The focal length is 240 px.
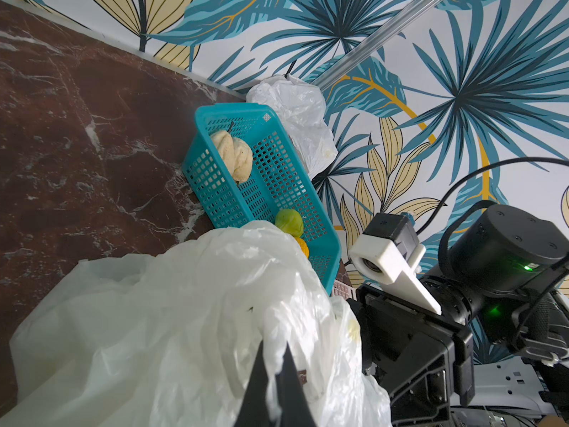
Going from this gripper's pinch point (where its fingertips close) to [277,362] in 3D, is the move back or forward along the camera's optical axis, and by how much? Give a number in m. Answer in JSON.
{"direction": "back", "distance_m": 0.017}

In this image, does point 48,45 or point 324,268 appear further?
point 324,268

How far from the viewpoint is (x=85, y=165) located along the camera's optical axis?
280mm

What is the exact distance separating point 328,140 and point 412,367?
0.55 m

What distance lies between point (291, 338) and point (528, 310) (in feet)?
0.83

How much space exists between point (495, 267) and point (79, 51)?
542mm

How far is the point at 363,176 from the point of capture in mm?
807

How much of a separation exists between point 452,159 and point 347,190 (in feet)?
0.99

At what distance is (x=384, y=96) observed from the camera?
0.75 meters

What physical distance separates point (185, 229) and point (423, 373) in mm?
326

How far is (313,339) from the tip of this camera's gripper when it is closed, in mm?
18

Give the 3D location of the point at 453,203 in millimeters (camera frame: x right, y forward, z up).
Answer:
(474, 697, 26)

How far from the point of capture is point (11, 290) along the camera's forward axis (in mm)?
199

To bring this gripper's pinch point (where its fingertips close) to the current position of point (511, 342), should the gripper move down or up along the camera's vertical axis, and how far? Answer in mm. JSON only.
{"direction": "down", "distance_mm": 66}

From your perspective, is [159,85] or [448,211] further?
[448,211]

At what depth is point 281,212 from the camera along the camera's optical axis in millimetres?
538

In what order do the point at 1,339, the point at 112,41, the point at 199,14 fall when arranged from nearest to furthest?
the point at 1,339, the point at 112,41, the point at 199,14

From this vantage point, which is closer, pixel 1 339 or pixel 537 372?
pixel 1 339

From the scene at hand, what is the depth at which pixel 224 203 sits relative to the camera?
0.36m

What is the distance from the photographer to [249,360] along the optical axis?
0.09 m

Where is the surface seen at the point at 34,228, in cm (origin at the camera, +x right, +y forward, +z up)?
(-24.7, 22.4, -1.4)

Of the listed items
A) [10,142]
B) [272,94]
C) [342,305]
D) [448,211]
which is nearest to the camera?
[342,305]

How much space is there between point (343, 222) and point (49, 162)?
30.37 inches

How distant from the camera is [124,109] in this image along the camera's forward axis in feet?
1.14

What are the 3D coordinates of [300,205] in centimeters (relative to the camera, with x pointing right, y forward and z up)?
(3.7, 57.2, 1.7)

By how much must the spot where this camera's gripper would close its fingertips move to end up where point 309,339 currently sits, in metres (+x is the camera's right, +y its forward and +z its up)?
(0.015, 0.005, 0.001)

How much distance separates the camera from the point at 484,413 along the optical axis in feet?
1.32
